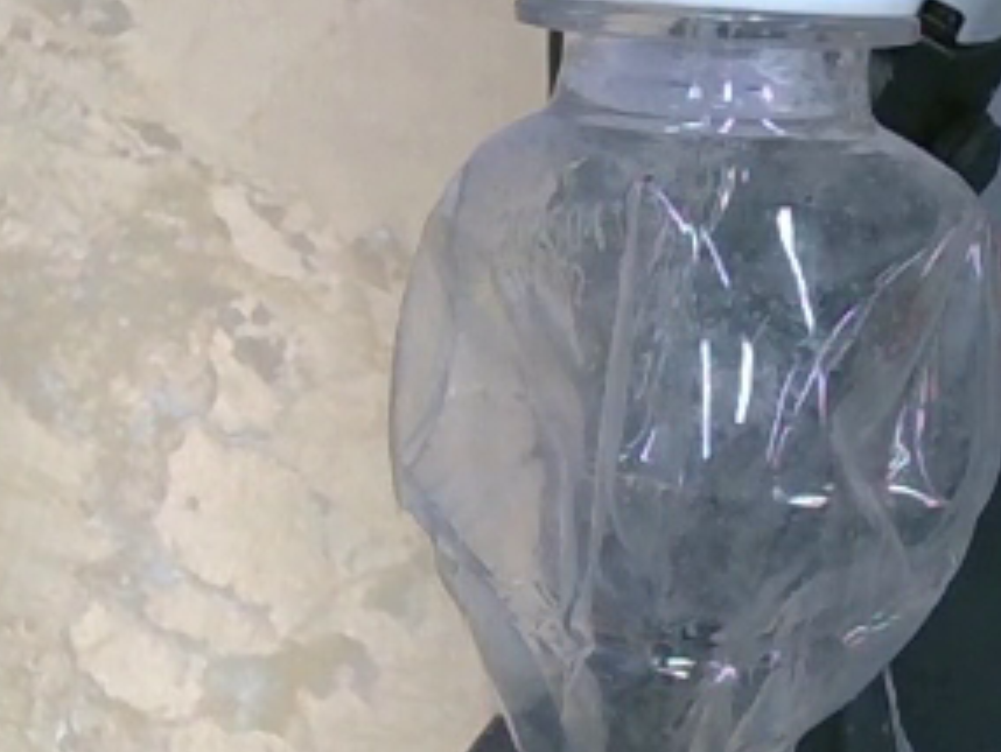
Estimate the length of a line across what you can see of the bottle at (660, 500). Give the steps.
True size ≈ 4.9 cm
Endpoints: (400, 500), (985, 500)
Size in the image = 985 − 400 = 585 px
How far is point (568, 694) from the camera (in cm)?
11.2
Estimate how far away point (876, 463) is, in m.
0.115
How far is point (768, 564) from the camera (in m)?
0.110
